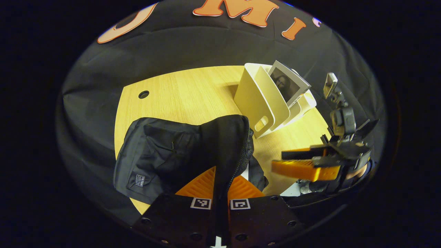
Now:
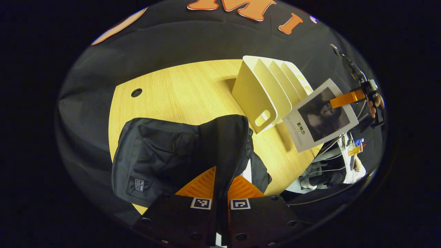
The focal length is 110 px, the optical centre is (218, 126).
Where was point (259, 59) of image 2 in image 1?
[261, 67]
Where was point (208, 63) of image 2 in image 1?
[213, 69]
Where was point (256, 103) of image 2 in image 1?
[256, 109]
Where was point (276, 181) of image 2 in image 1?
[272, 184]
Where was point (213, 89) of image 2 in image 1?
[216, 95]
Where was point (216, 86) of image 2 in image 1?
[219, 92]
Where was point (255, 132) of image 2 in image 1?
[254, 136]
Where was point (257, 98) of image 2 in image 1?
[256, 104]
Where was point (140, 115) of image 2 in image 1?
[146, 115]
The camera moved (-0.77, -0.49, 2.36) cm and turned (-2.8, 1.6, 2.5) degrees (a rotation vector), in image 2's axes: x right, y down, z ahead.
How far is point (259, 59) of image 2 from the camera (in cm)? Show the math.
Same point in image 1: (261, 67)
Lens distortion: too large to triangulate
Estimated depth ≈ 32.1 cm
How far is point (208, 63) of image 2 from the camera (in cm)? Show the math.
Same point in image 1: (213, 69)
Lens distortion: too large to triangulate
Estimated depth ≈ 54.1 cm
